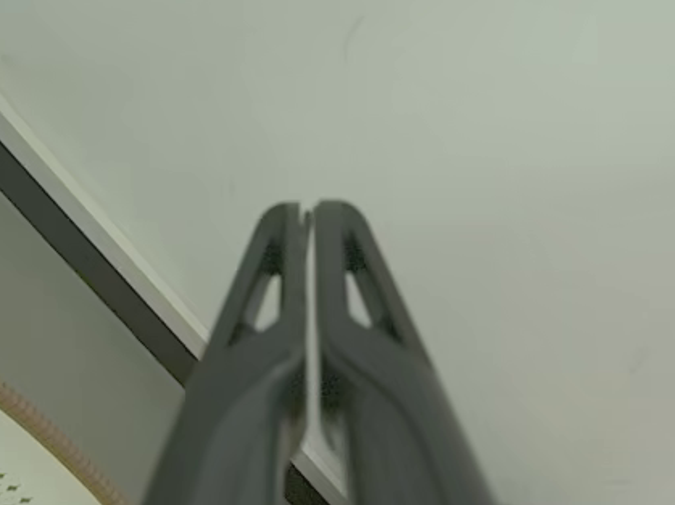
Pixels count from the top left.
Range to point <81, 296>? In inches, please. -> 30.1 in
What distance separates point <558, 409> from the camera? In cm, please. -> 83.3 cm
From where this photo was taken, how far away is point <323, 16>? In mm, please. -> 596 mm
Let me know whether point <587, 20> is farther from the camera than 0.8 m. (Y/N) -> N
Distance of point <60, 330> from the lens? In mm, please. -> 727 mm
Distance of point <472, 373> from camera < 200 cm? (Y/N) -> Y
